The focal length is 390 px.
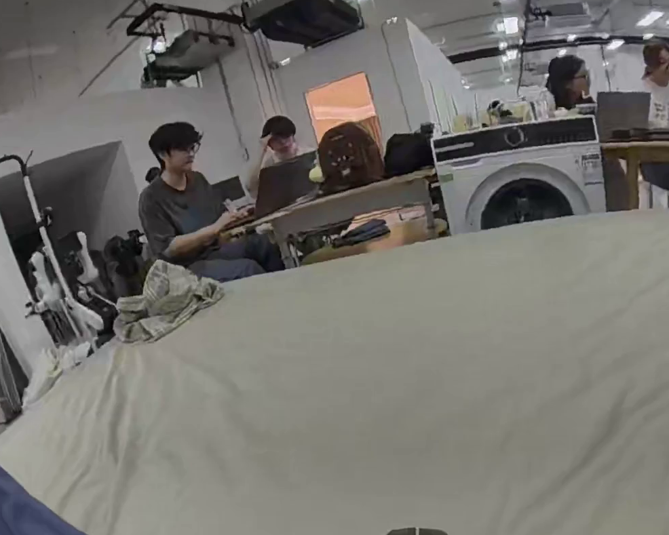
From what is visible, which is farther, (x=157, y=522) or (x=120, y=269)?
(x=120, y=269)

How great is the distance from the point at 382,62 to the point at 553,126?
5408mm

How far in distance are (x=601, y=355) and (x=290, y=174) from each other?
1.575m

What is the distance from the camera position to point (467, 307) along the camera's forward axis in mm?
531

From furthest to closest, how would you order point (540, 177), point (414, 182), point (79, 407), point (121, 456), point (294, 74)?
point (294, 74)
point (414, 182)
point (540, 177)
point (79, 407)
point (121, 456)

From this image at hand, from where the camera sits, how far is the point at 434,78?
20.419 feet

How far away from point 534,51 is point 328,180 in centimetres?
744.3

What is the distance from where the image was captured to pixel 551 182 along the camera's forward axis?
3.891 feet

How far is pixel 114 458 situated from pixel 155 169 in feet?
12.850

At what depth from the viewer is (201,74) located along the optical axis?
6060 mm

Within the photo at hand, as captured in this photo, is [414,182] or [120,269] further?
[120,269]

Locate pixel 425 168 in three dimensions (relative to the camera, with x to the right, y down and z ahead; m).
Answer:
(0.335, -0.396, 1.468)

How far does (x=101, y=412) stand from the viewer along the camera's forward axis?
623 mm

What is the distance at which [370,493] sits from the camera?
0.861 ft

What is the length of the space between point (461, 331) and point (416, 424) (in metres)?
0.178

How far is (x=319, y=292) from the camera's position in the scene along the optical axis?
86.1 centimetres

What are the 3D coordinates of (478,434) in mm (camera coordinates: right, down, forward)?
(118, 137, 282)

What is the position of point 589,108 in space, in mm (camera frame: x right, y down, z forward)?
(965, -715, 1272)

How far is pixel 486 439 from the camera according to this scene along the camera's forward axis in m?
0.274

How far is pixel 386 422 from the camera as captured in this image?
0.343 m

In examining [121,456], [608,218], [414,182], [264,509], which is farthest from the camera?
[414,182]

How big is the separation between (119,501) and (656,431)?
551 millimetres

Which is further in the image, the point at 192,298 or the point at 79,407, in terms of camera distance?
the point at 192,298
